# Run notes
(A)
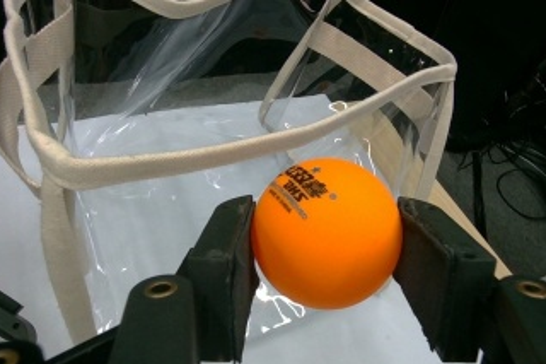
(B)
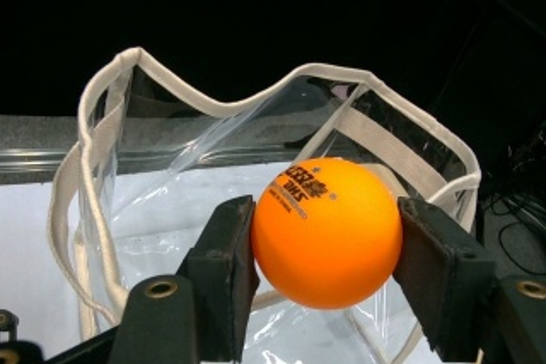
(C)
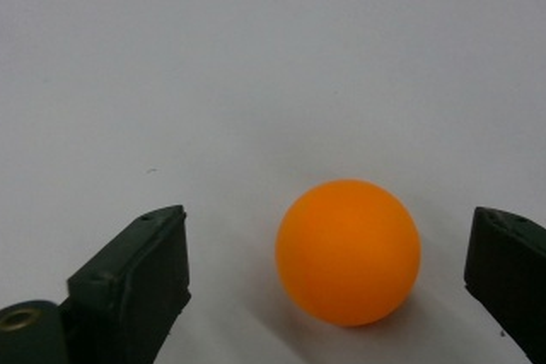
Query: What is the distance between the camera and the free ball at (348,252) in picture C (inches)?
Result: 3.5 inches
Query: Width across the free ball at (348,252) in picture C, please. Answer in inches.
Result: 1.5 inches
